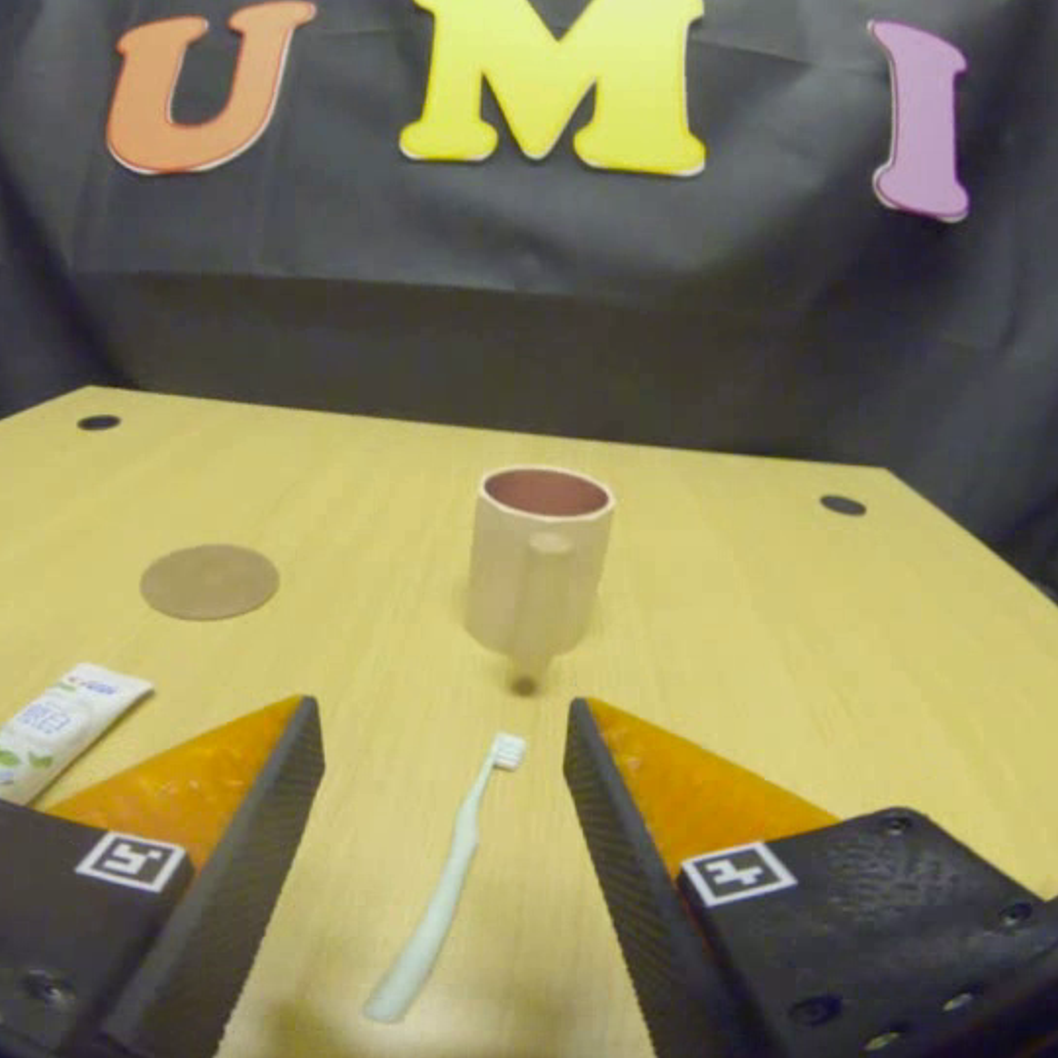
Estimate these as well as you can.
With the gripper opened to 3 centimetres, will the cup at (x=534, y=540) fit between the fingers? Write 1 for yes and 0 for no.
0
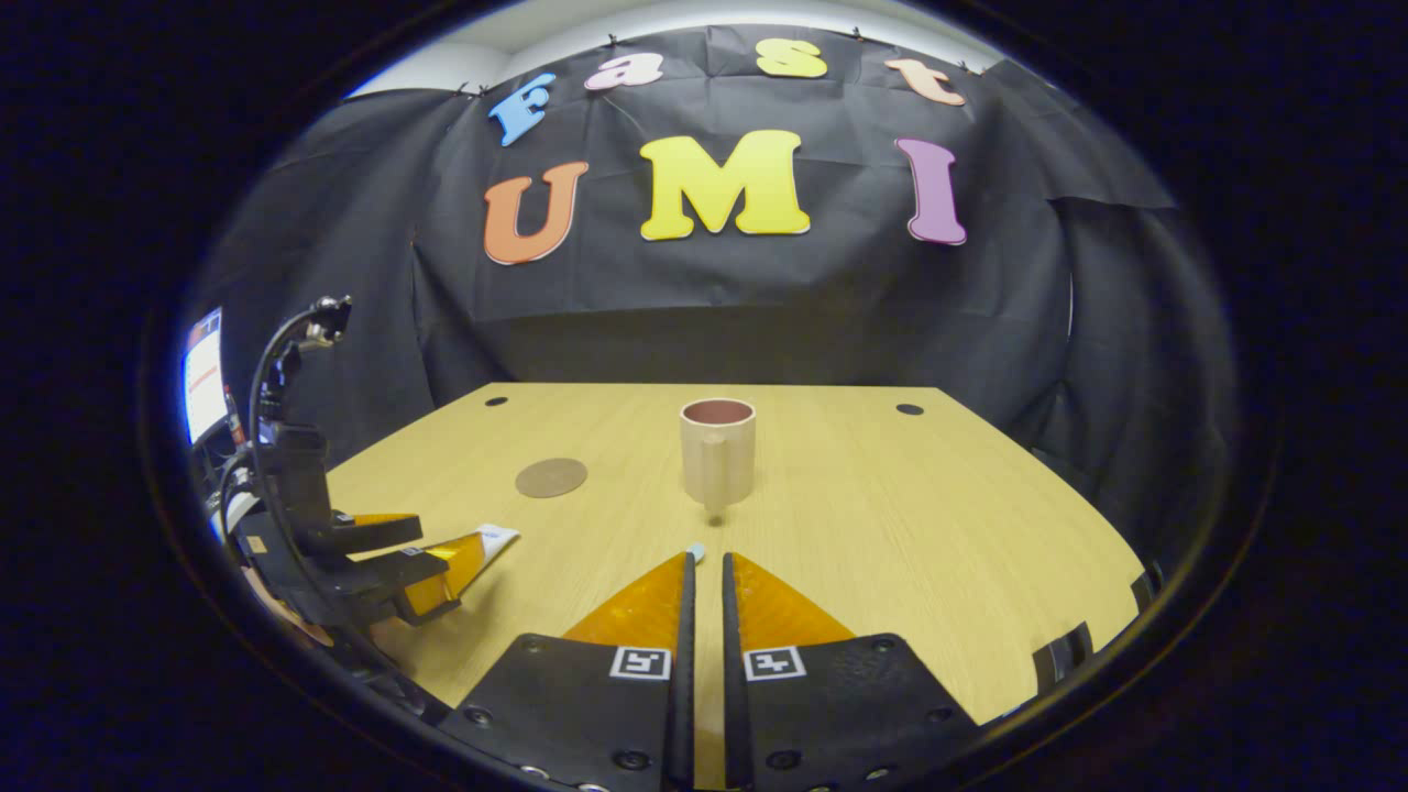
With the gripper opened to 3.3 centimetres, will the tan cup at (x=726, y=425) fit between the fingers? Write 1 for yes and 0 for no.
0
